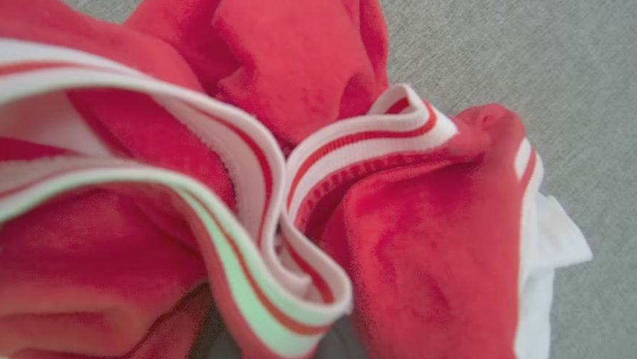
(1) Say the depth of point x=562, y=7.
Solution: ~14.3 cm
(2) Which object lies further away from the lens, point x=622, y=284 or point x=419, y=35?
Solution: point x=622, y=284
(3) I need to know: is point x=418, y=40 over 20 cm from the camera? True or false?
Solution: false
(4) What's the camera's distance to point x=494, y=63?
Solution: ~13.4 cm
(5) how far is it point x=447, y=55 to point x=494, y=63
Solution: ~1.8 cm
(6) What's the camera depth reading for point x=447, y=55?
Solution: ~13.0 cm
